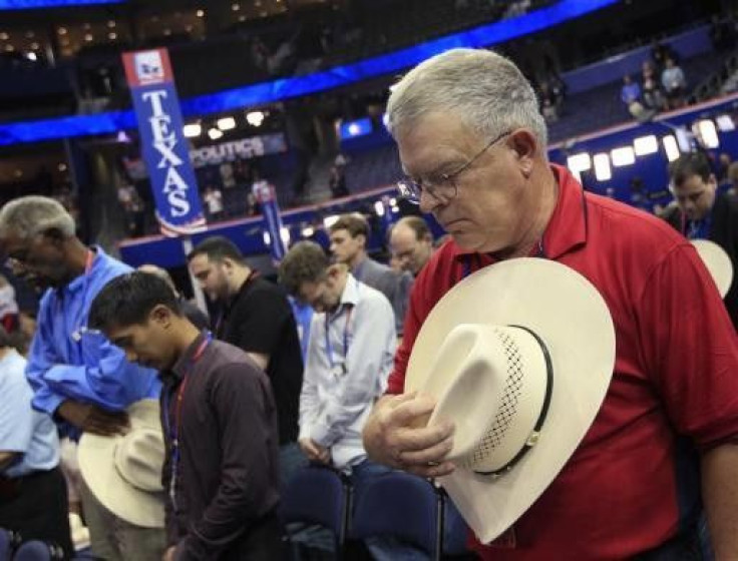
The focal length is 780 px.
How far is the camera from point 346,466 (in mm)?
3795

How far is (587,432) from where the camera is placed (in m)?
1.17

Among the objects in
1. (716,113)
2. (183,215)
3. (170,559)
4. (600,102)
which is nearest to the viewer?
(170,559)

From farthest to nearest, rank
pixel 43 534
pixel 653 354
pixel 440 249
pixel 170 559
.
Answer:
pixel 43 534, pixel 170 559, pixel 440 249, pixel 653 354

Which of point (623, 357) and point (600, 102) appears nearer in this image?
point (623, 357)

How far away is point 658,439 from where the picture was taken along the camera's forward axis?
3.95 feet

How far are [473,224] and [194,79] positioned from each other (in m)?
30.7

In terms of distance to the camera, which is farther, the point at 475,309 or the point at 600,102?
the point at 600,102

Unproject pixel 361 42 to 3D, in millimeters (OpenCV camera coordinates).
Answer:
(-282, -8925, 29297)

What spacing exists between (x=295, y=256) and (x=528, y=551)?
2717mm

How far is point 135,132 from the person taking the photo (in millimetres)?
27031

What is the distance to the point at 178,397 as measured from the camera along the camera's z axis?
8.16 feet

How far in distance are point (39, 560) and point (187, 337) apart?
891 millimetres

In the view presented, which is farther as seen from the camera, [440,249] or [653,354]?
[440,249]

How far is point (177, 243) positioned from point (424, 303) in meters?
19.7

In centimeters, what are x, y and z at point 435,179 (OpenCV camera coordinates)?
(11, -16, 126)

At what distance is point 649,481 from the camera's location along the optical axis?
1191 mm

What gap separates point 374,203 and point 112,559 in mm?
16749

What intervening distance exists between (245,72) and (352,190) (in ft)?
26.5

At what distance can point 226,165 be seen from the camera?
90.8 feet

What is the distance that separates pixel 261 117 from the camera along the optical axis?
29.7 m

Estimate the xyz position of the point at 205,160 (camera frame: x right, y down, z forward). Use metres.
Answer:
(-5.95, -4.35, 28.38)

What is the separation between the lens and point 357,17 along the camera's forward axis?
30.9 m
